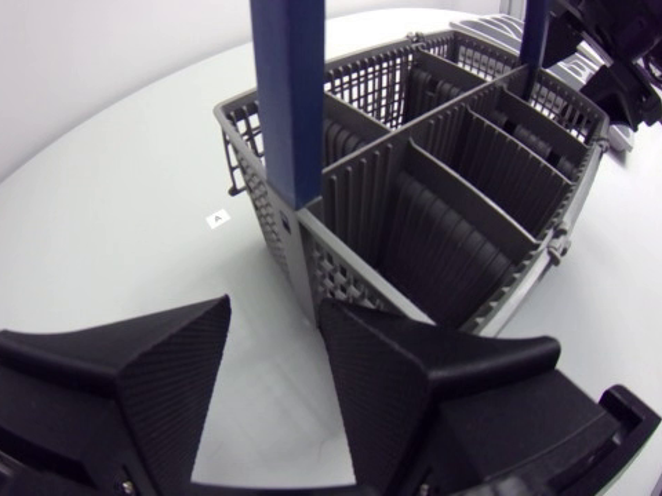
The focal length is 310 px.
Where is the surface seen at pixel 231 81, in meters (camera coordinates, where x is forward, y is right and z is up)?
(0.386, -0.137, 0.239)

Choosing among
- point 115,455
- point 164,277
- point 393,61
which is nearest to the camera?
point 115,455

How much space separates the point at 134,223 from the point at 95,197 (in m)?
0.085

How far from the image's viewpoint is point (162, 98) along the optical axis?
1.245 ft

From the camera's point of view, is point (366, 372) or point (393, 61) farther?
point (393, 61)

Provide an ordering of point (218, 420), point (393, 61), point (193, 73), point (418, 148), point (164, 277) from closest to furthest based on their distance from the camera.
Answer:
1. point (418, 148)
2. point (218, 420)
3. point (393, 61)
4. point (164, 277)
5. point (193, 73)

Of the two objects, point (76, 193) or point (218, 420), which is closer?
point (218, 420)

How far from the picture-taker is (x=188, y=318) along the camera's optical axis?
71 mm

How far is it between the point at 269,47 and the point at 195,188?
0.237 meters

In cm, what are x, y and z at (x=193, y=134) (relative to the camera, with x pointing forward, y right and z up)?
(31.6, -15.5, 13.1)

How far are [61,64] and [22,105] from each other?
98mm

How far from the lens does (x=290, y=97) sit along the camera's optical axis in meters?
0.066

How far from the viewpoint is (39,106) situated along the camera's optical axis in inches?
11.88

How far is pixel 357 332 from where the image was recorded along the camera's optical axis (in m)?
0.078

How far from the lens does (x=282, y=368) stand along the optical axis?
18.1 centimetres

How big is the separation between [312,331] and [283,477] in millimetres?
95

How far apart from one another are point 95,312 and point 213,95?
1.037ft

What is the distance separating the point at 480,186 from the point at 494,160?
20mm

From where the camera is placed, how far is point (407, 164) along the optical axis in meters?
0.146

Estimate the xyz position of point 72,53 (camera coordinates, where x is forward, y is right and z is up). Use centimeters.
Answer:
(29.0, -39.3, 30.7)

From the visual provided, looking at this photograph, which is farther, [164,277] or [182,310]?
[164,277]

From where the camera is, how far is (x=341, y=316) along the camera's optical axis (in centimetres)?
9.2

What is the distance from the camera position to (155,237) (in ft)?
0.775
